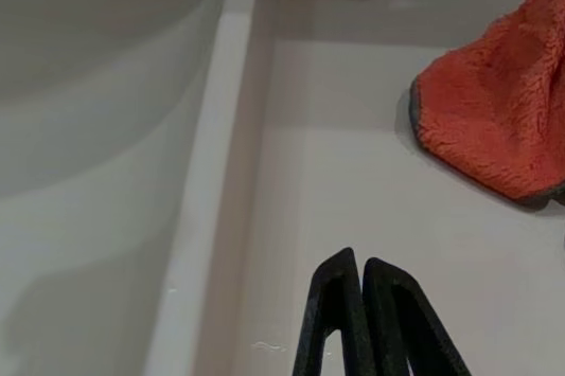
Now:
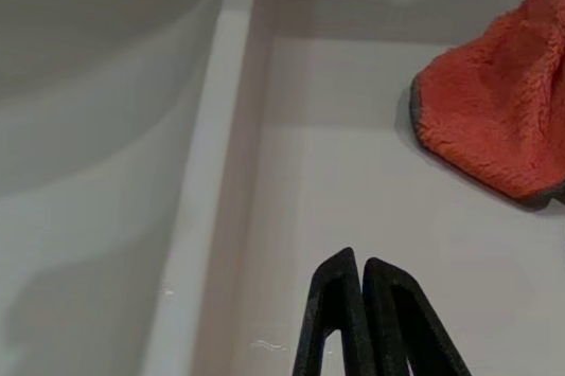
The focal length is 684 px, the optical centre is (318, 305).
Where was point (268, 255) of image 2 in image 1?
[269, 256]
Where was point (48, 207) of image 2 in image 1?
[50, 207]
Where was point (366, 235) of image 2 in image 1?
[366, 235]
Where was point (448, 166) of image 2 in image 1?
[448, 168]
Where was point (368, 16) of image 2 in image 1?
[368, 18]
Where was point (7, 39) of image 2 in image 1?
[10, 41]
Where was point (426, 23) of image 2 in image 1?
[425, 26]
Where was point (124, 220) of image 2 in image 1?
[126, 221]
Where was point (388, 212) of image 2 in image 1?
[388, 213]
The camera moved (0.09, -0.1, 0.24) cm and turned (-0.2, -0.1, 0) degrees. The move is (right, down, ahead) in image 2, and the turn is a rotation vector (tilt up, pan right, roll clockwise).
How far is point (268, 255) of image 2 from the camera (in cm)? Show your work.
Same point in image 1: (269, 256)
Lens distortion: small
Corrected for the turn = (269, 256) rotated by (0.2, 0.1, 0) degrees = (270, 254)
Parallax in x = 270 - 268 = 2 px, too small to triangulate
Estimated depth ~ 29.4 cm
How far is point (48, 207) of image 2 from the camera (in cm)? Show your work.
Same point in image 1: (50, 207)
Lens distortion: small
Corrected for the turn = (50, 207) rotated by (0.2, 0.1, 0) degrees = (51, 205)
Parallax in x = 51 - 48 = 3 px, too small to triangulate
Estimated depth ~ 34.7 cm
